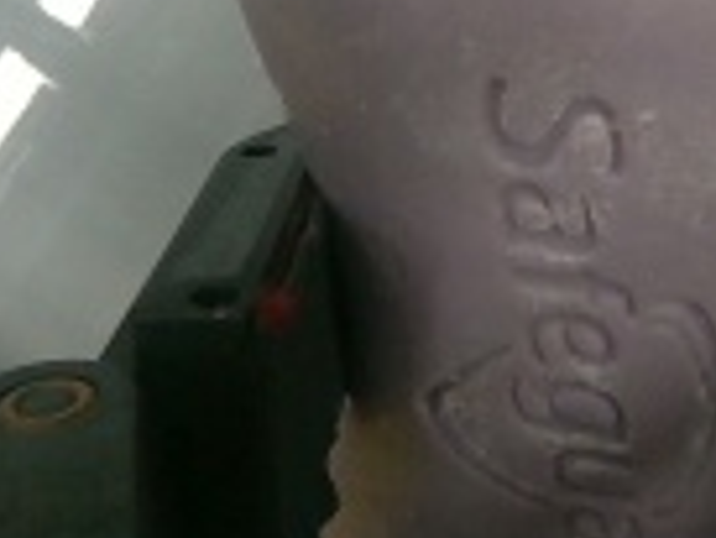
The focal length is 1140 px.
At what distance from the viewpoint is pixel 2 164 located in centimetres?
17.6

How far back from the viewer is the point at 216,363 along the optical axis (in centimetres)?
7.1

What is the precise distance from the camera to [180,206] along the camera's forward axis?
0.173 m

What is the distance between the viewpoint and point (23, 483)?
66mm

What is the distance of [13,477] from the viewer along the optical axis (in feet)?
0.216
